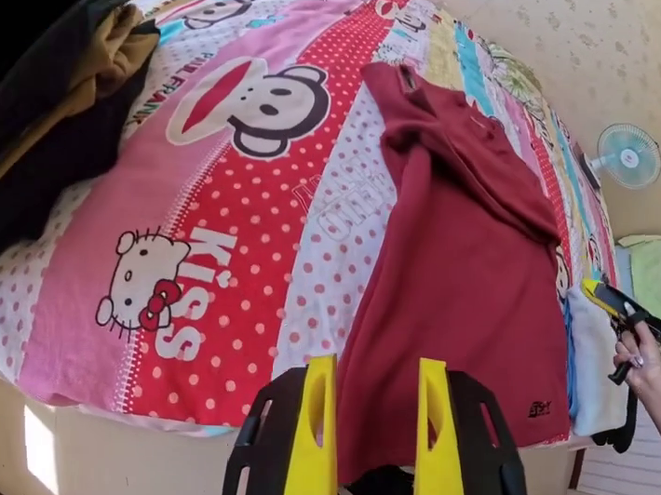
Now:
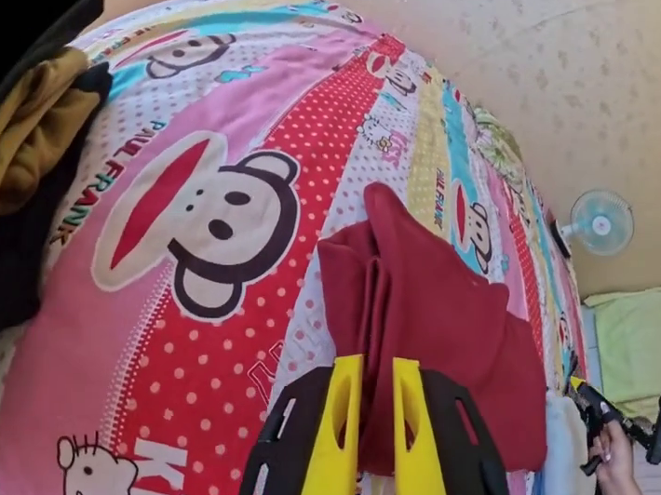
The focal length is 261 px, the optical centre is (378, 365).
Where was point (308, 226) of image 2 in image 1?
[338, 109]
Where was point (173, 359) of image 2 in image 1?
[232, 179]
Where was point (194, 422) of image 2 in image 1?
[245, 218]
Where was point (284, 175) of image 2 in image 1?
[316, 79]
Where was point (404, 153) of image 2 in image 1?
[417, 70]
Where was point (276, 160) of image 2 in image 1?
[308, 70]
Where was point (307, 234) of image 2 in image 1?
[337, 114]
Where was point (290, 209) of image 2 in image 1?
[322, 98]
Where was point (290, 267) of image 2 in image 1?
[325, 132]
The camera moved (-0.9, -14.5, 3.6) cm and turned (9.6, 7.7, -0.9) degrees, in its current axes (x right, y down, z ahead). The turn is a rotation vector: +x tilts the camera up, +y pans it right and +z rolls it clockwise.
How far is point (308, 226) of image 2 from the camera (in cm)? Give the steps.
In image 1: (338, 109)
Lens distortion: too large to triangulate
Depth ≈ 24.3 cm
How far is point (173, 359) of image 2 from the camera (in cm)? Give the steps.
In image 1: (232, 179)
Lens distortion: too large to triangulate
Depth ≈ 16.4 cm
